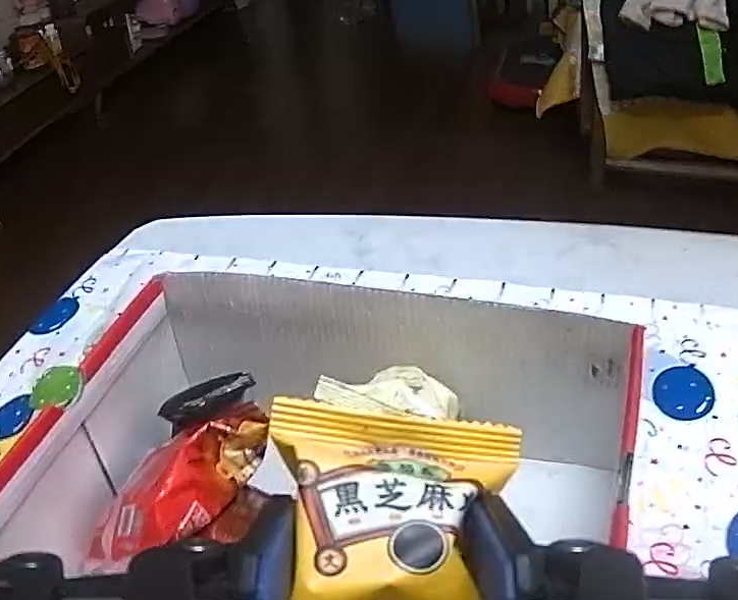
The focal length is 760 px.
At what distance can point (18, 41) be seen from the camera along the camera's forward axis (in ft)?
9.182

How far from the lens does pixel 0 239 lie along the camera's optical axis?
2325 mm

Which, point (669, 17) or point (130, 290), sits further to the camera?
point (669, 17)

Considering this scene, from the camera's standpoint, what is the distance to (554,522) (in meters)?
0.400

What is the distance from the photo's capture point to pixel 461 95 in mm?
2857

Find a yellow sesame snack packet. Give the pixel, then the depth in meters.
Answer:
(396, 519), 0.137 meters

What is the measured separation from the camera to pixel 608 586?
3.28 inches

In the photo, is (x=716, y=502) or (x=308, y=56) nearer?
(x=716, y=502)

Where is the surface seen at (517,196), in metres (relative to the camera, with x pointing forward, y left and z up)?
(2.147, -0.424, 0.301)

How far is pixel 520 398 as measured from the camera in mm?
414

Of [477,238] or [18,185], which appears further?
[18,185]

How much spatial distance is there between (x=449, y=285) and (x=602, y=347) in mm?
225

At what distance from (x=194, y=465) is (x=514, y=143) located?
225.3 cm

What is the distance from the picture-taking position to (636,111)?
6.327ft

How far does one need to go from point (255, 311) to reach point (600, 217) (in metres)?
1.722

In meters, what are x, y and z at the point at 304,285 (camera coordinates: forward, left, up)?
(0.423, 0.036, 0.008)

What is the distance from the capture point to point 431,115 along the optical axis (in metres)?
2.694

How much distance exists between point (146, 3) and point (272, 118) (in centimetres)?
132.4
